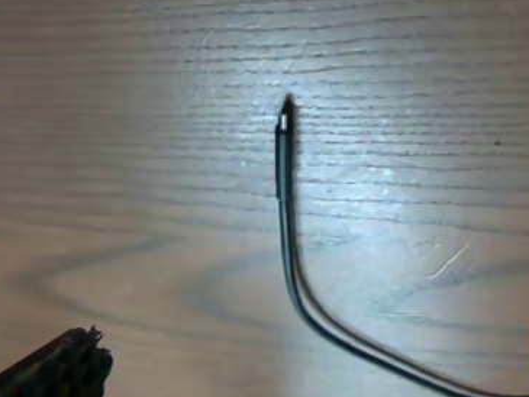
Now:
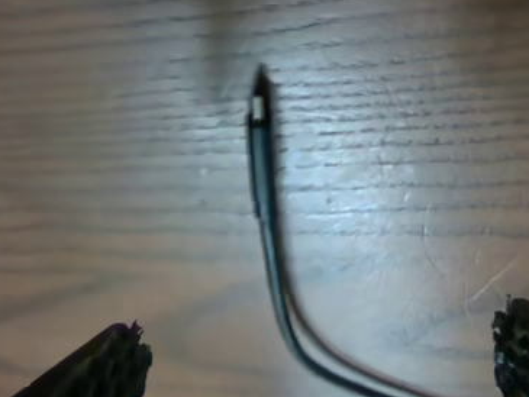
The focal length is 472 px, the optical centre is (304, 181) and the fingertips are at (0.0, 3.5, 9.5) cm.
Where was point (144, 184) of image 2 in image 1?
[196, 170]
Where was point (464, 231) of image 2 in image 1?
[427, 221]
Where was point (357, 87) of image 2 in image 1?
[352, 112]
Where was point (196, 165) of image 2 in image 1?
[238, 159]
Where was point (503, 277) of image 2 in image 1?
[457, 259]
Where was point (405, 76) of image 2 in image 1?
[385, 106]
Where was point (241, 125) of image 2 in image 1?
[272, 132]
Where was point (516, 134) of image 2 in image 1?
[463, 151]
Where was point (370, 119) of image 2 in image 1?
[360, 134]
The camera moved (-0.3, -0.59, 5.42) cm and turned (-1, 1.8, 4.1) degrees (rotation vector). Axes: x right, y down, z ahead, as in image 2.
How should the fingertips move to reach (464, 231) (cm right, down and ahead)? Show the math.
Same point in image 1: (427, 221)
Lens distortion: small
With the camera's turn undone = (427, 221) rotated by (1, -1.8, -4.1) degrees = (413, 204)
Parallax in x = 413 - 464 = -51 px
Pixels from centre = 413 - 304 = 109 px
Depth = (focal length · move right - pixels from centre · move ahead) / parallax = (472 · (-0.3) - 109 · 5.42) / (-51) = (-141.6 - 590.78) / (-51) = -732.38 / (-51) = 14.4 cm
Right of the camera = (x - centre x) · depth / focal length = (464 - 304) · 14.4 / 472 = 4.9 cm
Down from the camera = (y - centre y) · depth / focal length = (231 - 181) · 14.4 / 472 = 1.5 cm
From the fingertips = (right, down, depth) - fingertips = (4.9, 1.5, 14.4) - (0.0, 3.5, 9.5) = (4.9, -2.0, 4.9) cm
Between the fingers? no
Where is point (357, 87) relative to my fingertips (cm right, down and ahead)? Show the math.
Same point in image 1: (352, 112)
Lens distortion: small
With the camera's turn undone = (352, 112) rotated by (1, -1.8, -4.1) degrees = (332, 101)
Parallax in x = 332 - 357 = -25 px
Pixels from centre = 332 - 304 = 28 px
Depth = (focal length · move right - pixels from centre · move ahead) / parallax = (472 · (-0.3) - 28 · 5.42) / (-25) = (-141.6 - 151.76) / (-25) = -293.36 / (-25) = 11.7 cm
Right of the camera = (x - centre x) · depth / focal length = (357 - 304) · 11.7 / 472 = 1.3 cm
Down from the camera = (y - centre y) · depth / focal length = (87 - 181) · 11.7 / 472 = -2.3 cm
From the fingertips = (right, down, depth) - fingertips = (1.3, -2.3, 11.7) - (0.0, 3.5, 9.5) = (1.3, -5.8, 2.2) cm
Between the fingers? no
